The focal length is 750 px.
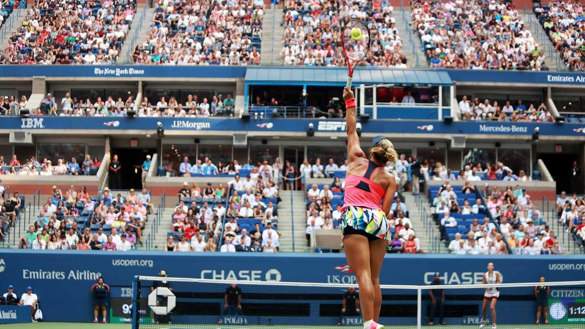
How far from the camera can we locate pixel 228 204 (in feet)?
88.8

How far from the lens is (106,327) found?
717 inches

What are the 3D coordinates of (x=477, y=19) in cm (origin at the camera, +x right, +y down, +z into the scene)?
(944, -735, 3816)

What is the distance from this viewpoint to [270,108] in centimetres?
3375

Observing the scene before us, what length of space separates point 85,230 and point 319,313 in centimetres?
1006

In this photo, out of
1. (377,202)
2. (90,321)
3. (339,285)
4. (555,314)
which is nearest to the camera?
(377,202)

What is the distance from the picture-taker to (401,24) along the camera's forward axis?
3966 cm

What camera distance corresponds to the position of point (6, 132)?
33.2 m

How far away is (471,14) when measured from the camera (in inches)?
1521

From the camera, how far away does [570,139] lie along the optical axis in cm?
3362

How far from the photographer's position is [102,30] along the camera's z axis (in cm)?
3722

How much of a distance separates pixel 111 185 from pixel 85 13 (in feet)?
33.5

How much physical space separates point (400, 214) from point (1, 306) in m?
12.9

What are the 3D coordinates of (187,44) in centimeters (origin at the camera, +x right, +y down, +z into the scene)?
(-501, -572, 3569)

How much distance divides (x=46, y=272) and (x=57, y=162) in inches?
608

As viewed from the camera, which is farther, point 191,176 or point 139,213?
point 191,176

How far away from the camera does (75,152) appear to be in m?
34.9

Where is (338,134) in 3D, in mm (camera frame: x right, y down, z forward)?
(2022, -1335, 33062)

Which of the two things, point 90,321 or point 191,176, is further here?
point 191,176

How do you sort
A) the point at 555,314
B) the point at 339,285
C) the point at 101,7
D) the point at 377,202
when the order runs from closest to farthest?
1. the point at 377,202
2. the point at 339,285
3. the point at 555,314
4. the point at 101,7

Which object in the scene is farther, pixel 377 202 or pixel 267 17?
pixel 267 17

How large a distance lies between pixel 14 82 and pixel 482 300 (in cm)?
2732

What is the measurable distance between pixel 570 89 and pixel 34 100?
82.7 feet
